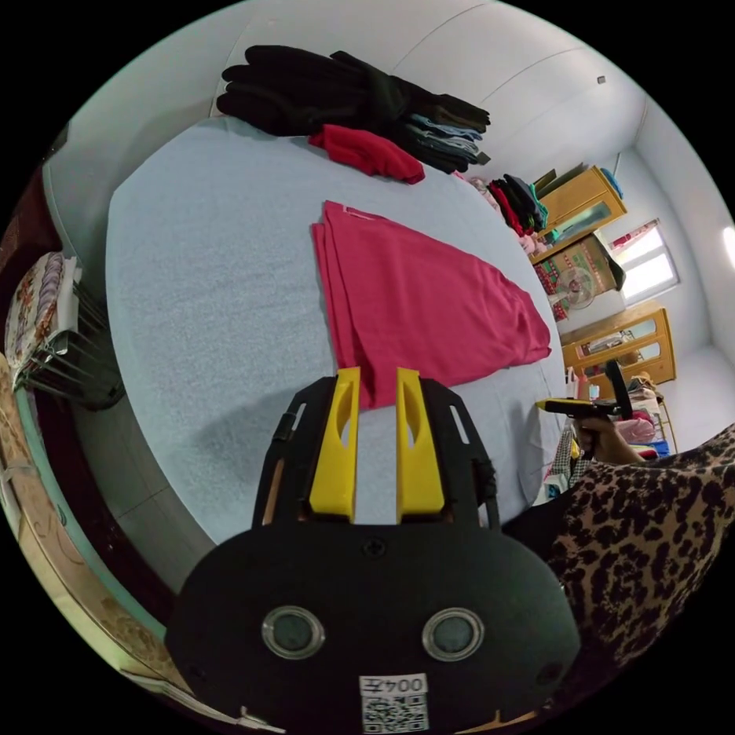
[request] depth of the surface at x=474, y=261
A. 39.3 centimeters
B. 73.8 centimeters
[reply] A. 39.3 centimeters
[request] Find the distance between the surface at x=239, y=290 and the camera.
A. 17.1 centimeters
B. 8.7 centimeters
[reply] A. 17.1 centimeters
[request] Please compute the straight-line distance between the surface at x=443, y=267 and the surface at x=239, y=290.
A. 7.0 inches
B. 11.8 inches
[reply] B. 11.8 inches
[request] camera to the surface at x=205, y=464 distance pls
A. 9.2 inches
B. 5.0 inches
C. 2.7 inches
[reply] B. 5.0 inches
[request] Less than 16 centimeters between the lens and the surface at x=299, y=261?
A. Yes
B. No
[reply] B. No
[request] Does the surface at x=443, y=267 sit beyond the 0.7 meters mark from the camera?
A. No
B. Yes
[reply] A. No
